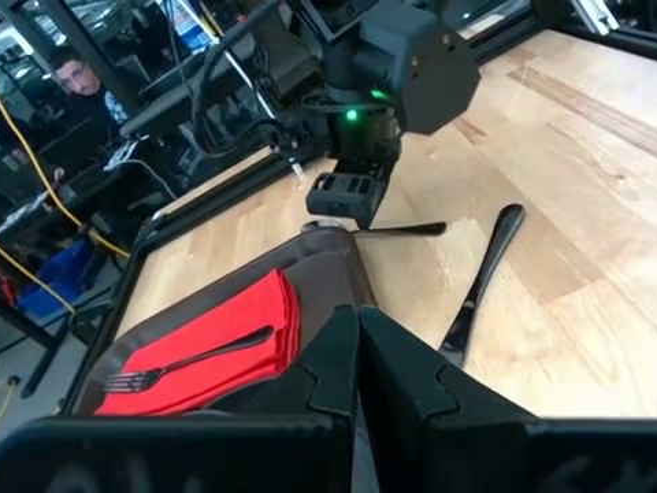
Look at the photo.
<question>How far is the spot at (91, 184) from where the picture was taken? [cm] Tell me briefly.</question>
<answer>The depth of the spot at (91, 184) is 192 centimeters.</answer>
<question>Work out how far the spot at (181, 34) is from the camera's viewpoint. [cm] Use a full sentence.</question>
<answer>The range from the camera to the spot at (181, 34) is 127 centimeters.</answer>
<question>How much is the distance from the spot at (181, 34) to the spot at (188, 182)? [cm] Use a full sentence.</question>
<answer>The segment joining the spot at (181, 34) and the spot at (188, 182) has a length of 117 centimeters.</answer>
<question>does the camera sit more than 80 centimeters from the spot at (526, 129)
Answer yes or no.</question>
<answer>no</answer>
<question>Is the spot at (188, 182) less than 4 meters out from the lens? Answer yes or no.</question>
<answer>yes</answer>
